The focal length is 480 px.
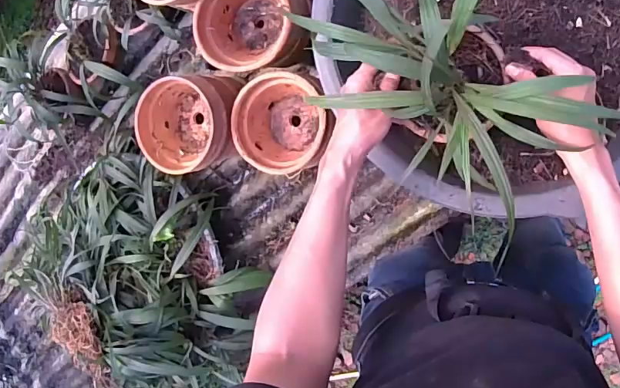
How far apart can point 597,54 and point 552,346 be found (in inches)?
17.53

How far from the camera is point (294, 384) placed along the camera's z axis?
0.41m

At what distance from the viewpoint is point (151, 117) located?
0.74m

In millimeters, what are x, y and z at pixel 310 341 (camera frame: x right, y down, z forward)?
(-3, 142, 446)

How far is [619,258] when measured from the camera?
14.95 inches

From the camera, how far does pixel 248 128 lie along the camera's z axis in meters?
0.73

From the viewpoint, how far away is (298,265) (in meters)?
0.48

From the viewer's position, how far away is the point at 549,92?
16.50 inches

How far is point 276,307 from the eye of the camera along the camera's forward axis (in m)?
0.47

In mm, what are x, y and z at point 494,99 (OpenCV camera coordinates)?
(181, -95, 440)

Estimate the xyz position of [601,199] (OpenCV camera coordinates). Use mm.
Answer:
(281, 6, 400)

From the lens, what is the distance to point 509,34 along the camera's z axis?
600 millimetres

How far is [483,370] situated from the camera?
334 millimetres
